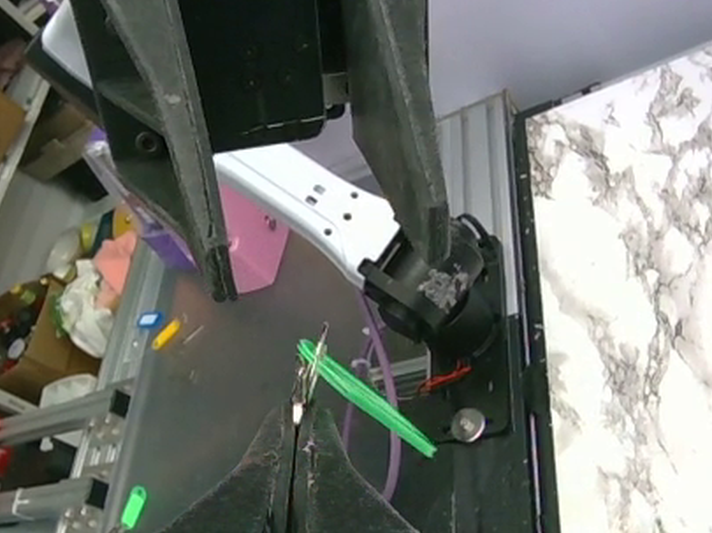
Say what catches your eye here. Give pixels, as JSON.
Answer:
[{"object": "fob", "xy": [366, 405]}]

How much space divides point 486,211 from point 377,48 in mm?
553

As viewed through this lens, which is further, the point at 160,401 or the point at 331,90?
the point at 160,401

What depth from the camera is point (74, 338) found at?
2007mm

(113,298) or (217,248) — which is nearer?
(217,248)

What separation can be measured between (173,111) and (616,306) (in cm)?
48.9

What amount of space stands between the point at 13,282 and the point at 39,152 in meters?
0.516

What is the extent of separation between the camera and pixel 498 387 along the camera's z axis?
0.566 metres

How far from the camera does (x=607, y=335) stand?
1.798ft

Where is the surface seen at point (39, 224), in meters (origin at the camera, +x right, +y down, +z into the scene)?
(-1.236, -0.164, 2.668)

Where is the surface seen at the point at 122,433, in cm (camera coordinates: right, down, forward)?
(-28.6, 20.4, 81.8)

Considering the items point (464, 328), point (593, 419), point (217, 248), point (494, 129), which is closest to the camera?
point (217, 248)

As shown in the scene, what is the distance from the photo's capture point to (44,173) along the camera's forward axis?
2707mm

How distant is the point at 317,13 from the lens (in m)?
0.187

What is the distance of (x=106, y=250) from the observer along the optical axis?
6.780 feet

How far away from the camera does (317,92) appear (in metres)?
0.198

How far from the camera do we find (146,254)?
1025mm

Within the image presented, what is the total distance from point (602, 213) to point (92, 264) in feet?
5.876
